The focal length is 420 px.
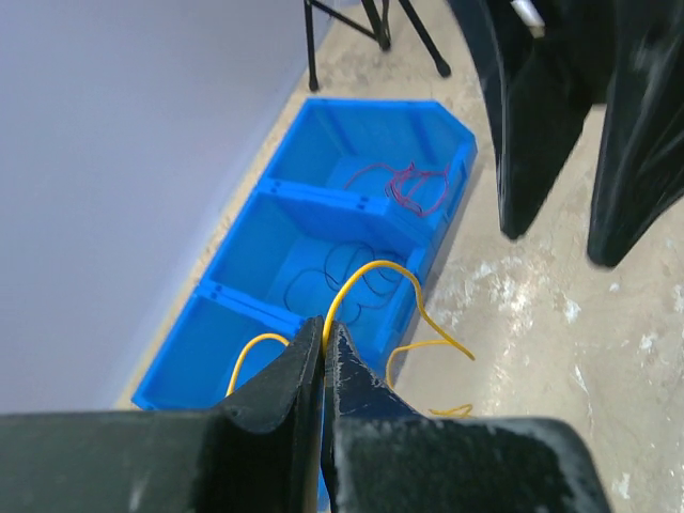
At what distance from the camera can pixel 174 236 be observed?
2.302 feet

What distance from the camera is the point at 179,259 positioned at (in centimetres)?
71.4

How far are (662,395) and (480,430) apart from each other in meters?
0.44

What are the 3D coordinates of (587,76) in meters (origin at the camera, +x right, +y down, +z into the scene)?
(0.104, -0.080, 0.180)

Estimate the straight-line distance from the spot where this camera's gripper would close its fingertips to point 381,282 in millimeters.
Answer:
387

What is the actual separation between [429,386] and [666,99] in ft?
1.24

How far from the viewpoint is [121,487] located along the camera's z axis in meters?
0.03

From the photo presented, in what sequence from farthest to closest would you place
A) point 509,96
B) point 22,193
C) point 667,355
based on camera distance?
1. point 22,193
2. point 667,355
3. point 509,96

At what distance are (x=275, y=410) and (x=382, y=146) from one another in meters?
0.56

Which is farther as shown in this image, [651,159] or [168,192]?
[168,192]

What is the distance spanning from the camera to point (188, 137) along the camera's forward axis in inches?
27.14

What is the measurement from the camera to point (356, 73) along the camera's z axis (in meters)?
0.76

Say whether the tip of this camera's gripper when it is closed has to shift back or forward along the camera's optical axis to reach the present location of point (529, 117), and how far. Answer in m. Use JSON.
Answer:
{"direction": "forward", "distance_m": 0.026}

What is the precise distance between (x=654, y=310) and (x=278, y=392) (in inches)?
17.35

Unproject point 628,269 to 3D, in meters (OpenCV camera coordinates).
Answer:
(0.287, 0.010, 0.423)

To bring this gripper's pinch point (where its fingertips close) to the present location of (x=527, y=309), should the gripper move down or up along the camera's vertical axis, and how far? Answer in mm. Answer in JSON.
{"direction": "down", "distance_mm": 29}

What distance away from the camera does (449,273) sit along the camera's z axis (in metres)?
0.51

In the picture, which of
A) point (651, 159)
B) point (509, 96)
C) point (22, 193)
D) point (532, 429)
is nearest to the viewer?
point (532, 429)

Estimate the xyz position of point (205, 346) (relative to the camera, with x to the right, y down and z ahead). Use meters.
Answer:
(-0.183, 0.111, 0.531)

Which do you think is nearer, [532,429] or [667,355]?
[532,429]

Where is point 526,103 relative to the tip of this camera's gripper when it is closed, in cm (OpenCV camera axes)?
(8.2, -9.0, 2.4)

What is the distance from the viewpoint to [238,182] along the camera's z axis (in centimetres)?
76.5

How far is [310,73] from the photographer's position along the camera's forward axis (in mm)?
756

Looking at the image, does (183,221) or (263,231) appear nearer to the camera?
(263,231)

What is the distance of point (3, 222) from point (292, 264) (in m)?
0.36

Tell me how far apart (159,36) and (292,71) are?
277 millimetres

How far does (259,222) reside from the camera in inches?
21.91
